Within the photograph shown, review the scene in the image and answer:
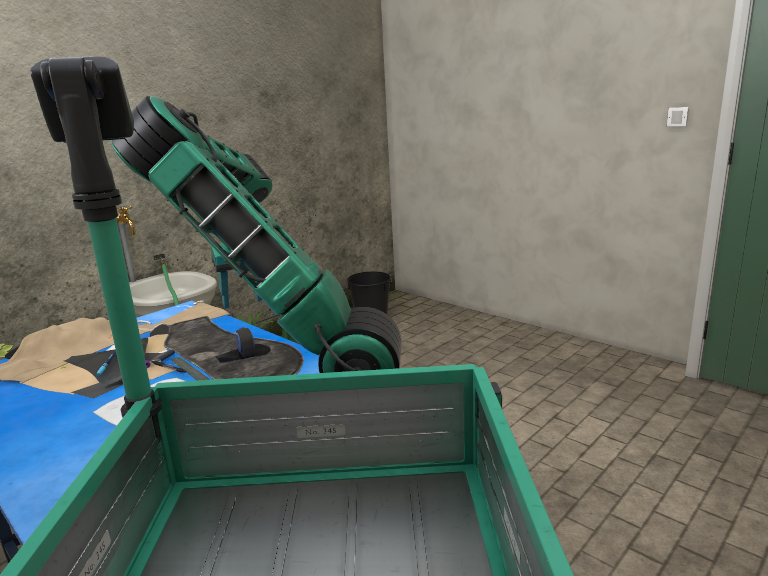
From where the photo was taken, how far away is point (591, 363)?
2.883 m

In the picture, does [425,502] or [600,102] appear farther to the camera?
[600,102]

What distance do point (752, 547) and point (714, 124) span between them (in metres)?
1.706

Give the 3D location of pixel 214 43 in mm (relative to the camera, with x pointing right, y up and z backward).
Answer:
(-839, 1210, -2782)

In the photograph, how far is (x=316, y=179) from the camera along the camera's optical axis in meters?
3.406

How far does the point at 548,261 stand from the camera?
3.196 m

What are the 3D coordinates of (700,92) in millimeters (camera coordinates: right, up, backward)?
(1383, 854, -2455)

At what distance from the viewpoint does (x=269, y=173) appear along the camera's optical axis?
3.156 metres

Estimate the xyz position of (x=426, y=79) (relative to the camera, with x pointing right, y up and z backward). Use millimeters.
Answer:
(260, 1274, -3434)

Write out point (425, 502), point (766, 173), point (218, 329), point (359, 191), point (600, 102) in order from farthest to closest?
point (359, 191)
point (600, 102)
point (766, 173)
point (218, 329)
point (425, 502)

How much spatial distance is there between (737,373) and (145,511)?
266.3 cm

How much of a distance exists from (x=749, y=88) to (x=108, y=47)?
2674mm

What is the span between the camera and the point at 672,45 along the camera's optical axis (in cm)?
248.0

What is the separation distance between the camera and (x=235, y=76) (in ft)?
9.501

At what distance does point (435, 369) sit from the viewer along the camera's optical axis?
2.549 ft

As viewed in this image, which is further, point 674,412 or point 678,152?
point 678,152

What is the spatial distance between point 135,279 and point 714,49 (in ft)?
9.169

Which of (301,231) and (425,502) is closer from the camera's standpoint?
(425,502)

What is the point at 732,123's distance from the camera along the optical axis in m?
2.305

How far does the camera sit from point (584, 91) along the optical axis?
2798 mm

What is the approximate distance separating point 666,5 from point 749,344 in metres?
1.536

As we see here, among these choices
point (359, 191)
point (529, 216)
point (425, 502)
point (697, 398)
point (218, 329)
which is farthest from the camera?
point (359, 191)

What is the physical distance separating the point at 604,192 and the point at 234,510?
2.613m
